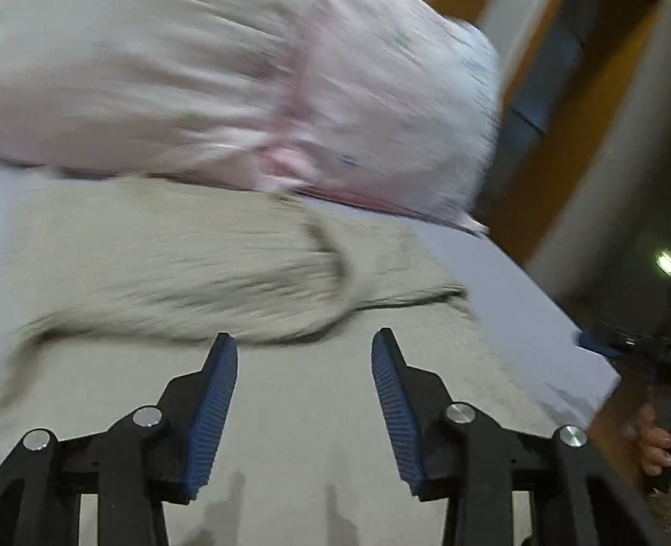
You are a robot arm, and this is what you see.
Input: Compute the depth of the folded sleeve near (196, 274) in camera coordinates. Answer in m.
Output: 0.284 meters from the camera.
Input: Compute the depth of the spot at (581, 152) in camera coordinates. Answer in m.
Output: 1.570 meters from the camera.
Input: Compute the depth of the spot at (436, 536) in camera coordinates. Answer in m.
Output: 0.188 meters from the camera.
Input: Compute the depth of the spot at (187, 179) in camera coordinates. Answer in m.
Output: 0.391 meters from the camera.
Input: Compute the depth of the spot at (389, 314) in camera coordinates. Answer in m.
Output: 0.368 meters from the camera.
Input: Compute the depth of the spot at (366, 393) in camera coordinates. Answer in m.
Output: 0.268 meters from the camera.
